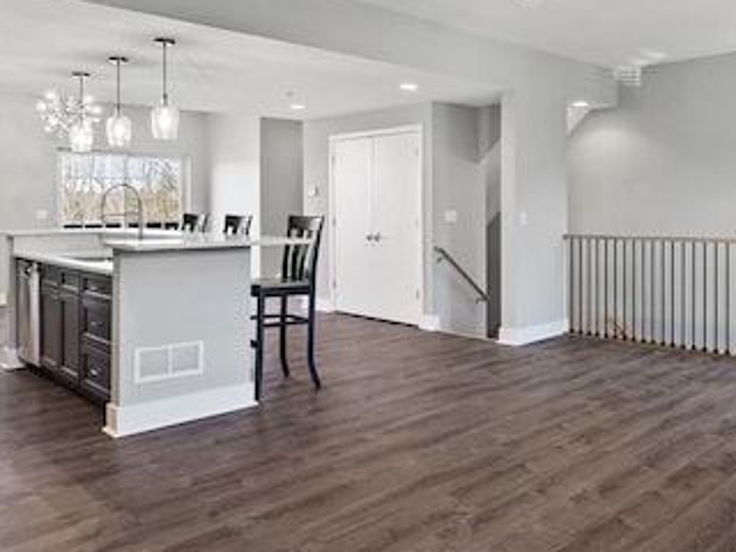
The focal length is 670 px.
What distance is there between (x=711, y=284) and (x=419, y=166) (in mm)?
3508

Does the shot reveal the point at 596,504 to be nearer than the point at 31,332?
Yes

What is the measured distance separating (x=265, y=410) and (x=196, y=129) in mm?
7242

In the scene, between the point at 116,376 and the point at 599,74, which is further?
the point at 599,74

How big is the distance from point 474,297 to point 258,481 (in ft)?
15.5

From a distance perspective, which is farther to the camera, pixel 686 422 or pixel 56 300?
pixel 56 300

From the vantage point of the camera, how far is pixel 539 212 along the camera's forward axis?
6.45m

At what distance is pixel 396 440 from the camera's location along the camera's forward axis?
391 centimetres

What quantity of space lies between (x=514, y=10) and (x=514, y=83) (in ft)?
3.81

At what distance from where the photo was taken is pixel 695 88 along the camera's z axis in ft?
21.7

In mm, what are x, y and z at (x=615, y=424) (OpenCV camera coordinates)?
(1517, 904, 3941)

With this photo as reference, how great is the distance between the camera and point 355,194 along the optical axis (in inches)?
328

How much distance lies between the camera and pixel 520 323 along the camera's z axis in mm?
6381

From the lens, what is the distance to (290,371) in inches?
225

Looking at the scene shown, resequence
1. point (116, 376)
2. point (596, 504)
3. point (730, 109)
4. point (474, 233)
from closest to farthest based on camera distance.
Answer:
point (596, 504), point (116, 376), point (730, 109), point (474, 233)

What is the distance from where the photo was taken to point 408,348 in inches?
251

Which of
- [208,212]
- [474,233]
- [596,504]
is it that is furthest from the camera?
[208,212]

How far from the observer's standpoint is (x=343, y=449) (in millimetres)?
3823

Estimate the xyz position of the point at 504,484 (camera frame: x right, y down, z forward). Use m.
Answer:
(0.67, 0.99, 3.22)

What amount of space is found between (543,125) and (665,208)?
188cm

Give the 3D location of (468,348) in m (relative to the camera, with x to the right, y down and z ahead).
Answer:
(0.97, 0.67, 6.28)

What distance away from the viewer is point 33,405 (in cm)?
499

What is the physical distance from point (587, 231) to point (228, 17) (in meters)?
5.27
